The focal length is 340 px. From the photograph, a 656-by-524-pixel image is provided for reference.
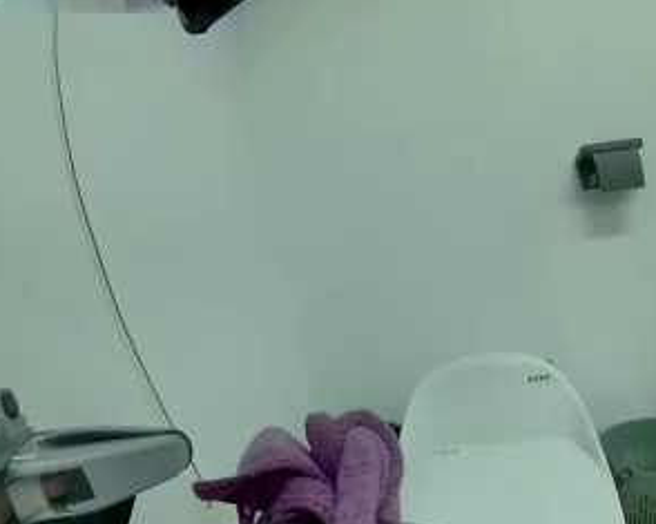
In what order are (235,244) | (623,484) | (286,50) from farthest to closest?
(286,50) → (235,244) → (623,484)

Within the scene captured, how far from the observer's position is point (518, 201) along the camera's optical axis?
0.95m

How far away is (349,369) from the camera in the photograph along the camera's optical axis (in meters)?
1.17

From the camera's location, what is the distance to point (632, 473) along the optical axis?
19.38 inches

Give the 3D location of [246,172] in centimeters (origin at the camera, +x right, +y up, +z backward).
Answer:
(-29.6, 33.3, -126.2)

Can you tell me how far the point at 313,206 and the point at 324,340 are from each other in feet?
1.61

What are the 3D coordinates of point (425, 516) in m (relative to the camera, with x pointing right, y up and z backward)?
(0.156, -0.401, -0.426)

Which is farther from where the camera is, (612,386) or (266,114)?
(266,114)

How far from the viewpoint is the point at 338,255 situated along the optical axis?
1.21 m

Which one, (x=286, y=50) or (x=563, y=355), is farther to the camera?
(x=286, y=50)

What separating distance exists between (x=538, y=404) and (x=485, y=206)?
2.030 ft

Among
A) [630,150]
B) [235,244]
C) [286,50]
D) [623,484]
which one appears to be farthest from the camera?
[286,50]

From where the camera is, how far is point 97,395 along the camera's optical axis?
572 mm

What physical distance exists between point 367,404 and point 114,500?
43.33 inches

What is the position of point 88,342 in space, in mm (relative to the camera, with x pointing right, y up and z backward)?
(-487, -138, -597)

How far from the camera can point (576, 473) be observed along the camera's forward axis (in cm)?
41.9

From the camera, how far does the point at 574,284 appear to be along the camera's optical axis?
2.826 ft

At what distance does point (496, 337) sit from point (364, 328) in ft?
1.44

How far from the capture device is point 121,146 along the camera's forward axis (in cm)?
80.8

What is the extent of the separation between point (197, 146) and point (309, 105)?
458 millimetres

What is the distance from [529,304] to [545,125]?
55.0 cm

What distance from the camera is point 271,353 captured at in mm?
1093

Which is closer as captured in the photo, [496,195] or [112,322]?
[112,322]
